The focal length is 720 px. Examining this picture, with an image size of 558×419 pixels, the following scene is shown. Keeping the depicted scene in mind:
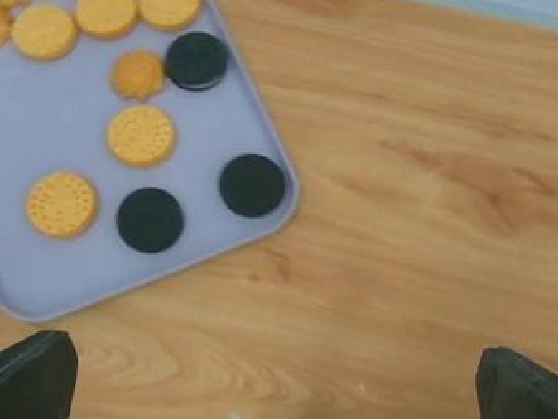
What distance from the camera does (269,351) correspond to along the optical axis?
18.25 inches

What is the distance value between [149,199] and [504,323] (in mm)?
253

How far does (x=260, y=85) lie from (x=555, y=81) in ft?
0.726

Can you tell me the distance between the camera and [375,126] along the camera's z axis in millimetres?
531

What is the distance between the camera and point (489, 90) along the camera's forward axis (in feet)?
1.781

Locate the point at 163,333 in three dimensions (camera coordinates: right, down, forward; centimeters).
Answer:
(-7.7, 8.3, 46.9)

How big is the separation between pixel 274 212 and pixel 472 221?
5.45 inches

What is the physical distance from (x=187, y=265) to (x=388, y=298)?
13.6cm

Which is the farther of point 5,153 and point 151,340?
point 5,153

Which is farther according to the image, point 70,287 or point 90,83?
point 90,83

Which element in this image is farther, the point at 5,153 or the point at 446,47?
the point at 446,47

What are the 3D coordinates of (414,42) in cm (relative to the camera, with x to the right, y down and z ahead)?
(10.4, -12.7, 56.1)

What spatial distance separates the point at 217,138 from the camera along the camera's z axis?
0.524 metres

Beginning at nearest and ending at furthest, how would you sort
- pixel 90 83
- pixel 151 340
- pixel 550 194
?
pixel 151 340, pixel 550 194, pixel 90 83

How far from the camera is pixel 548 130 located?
529mm

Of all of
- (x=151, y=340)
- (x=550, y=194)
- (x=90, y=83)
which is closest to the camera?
(x=151, y=340)

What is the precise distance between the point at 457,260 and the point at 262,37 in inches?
8.96

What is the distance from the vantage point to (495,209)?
50.4 centimetres

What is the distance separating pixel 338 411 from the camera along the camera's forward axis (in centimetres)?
44.8

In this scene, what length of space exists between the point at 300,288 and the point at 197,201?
3.77 inches

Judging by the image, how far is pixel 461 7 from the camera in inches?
22.61

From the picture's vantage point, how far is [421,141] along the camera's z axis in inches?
20.70

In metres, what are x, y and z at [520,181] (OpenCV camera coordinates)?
(0.172, -0.019, 0.513)
